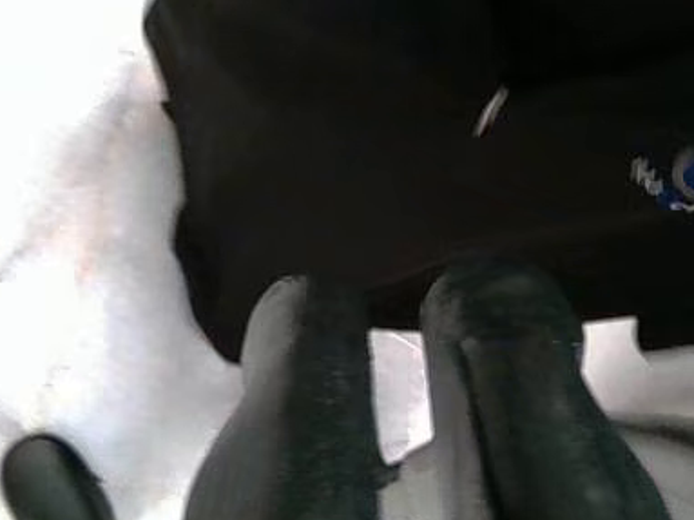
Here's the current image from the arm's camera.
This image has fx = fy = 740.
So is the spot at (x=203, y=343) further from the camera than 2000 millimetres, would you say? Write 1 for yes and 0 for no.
0
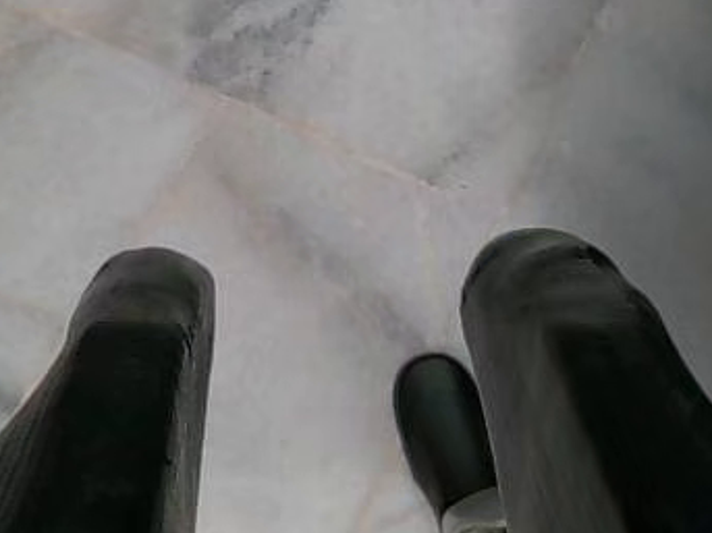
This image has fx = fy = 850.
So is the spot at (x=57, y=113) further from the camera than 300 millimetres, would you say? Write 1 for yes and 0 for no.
1
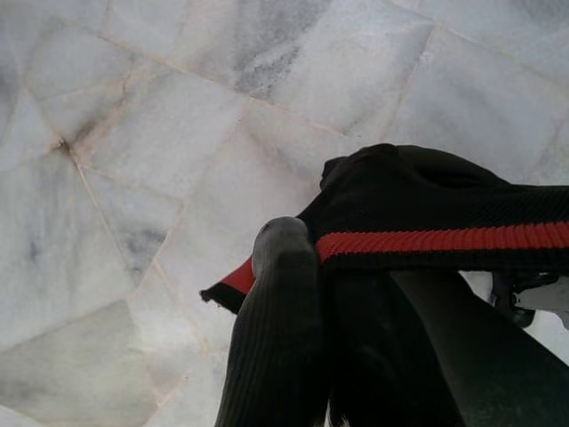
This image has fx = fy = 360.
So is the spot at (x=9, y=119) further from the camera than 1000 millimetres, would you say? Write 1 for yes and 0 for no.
0
